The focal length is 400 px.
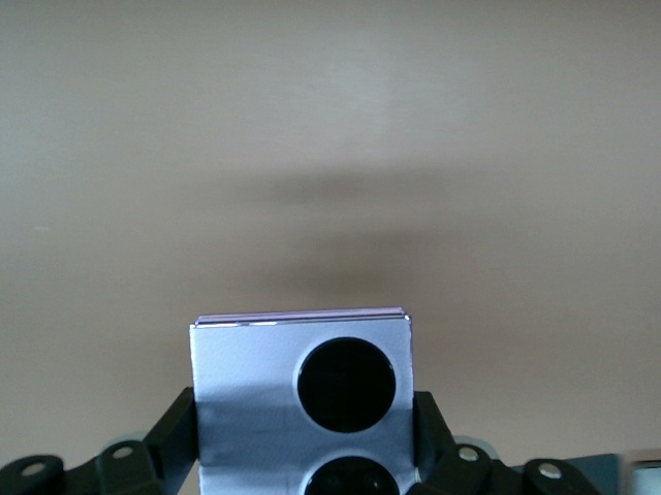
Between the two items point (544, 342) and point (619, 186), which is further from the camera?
point (544, 342)

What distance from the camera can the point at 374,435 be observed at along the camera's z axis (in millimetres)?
131

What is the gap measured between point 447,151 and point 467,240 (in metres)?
0.094

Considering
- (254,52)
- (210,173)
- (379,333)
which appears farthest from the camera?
(210,173)

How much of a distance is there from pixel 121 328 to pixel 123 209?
142 millimetres

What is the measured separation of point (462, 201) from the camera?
40.3 centimetres

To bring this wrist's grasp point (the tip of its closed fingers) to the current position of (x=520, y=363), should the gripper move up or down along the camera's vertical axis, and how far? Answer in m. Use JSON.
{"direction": "down", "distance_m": 0.064}

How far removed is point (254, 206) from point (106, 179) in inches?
6.23

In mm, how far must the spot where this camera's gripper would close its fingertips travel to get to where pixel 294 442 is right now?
33

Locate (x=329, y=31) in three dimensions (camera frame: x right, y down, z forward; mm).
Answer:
(-3, -203, 365)

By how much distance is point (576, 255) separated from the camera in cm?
41.2

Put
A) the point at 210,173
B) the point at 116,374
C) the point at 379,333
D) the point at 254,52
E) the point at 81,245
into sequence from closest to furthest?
the point at 379,333 → the point at 254,52 → the point at 210,173 → the point at 81,245 → the point at 116,374

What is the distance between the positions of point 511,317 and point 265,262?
0.900 ft

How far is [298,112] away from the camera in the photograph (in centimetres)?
38.7

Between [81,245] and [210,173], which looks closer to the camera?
[210,173]

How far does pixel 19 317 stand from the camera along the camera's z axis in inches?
18.42

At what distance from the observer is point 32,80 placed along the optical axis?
39.2 centimetres

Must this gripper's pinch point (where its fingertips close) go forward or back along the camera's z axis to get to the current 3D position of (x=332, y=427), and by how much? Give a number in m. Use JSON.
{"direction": "back", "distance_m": 0.035}

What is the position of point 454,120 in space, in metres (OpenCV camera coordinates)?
(0.116, -0.126, 0.382)

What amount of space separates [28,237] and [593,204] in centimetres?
60.1

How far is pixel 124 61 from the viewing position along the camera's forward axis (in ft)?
1.253

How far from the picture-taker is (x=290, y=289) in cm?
44.0

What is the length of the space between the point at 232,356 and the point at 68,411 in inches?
19.97

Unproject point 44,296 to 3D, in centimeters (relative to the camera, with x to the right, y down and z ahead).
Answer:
(-33.4, 5.2, 45.9)

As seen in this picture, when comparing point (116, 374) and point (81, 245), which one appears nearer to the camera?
point (81, 245)

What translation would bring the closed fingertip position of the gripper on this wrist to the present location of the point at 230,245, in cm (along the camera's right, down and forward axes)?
(-10.0, -6.9, 26.6)

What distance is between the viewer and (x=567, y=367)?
44.9cm
